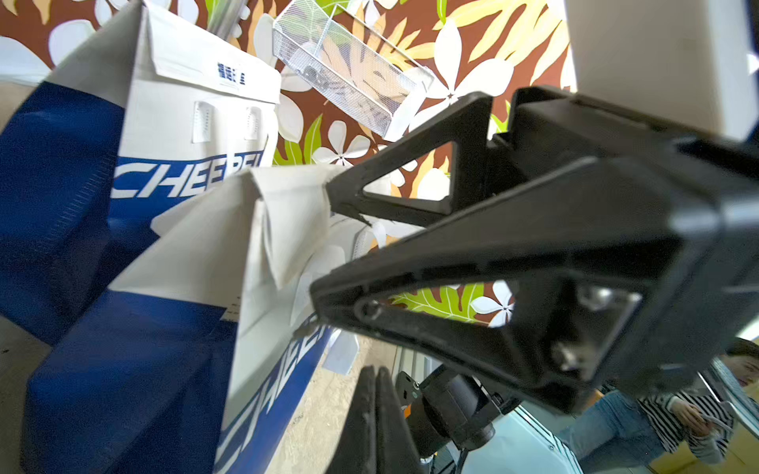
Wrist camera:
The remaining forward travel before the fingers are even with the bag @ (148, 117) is 0.119 m.
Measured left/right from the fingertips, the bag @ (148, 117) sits 0.144 m left.
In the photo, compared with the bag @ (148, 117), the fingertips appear lower.
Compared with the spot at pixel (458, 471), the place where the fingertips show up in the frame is higher.
